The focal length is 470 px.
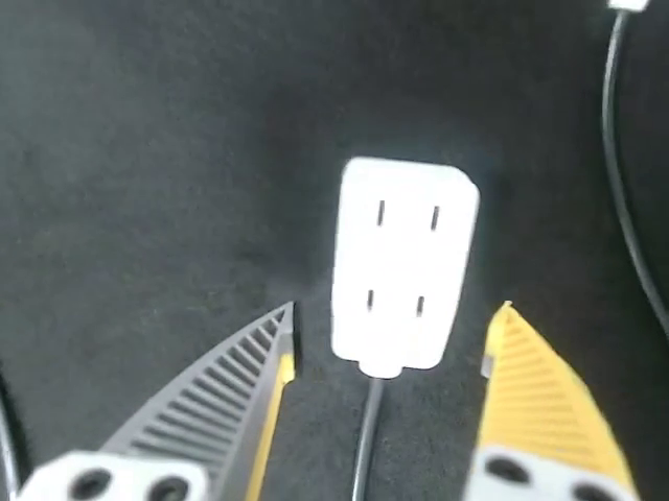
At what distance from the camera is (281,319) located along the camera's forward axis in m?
0.118

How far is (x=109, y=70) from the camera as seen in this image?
4.75 inches

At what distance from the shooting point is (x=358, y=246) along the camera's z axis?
4.17 inches

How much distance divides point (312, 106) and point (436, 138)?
0.032m

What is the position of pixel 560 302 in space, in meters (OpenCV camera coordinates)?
(0.064, 0.016, 0.128)

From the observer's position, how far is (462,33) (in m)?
0.112

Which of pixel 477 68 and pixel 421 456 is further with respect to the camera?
pixel 421 456

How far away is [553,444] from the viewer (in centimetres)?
8.1

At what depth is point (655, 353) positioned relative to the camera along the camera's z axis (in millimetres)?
130

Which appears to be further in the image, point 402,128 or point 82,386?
point 82,386

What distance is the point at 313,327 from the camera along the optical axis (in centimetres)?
13.7

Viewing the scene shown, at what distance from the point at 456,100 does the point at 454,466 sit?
0.108 metres

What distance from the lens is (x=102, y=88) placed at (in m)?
0.122

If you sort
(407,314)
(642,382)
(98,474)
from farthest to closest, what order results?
(642,382) > (407,314) > (98,474)

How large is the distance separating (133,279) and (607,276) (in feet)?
0.426

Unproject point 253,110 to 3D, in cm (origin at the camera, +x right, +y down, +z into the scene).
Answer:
(-1.8, -3.4, 12.1)

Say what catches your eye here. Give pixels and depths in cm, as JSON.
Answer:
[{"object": "white rectangular outlet block", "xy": [402, 261], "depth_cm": 10.6}]
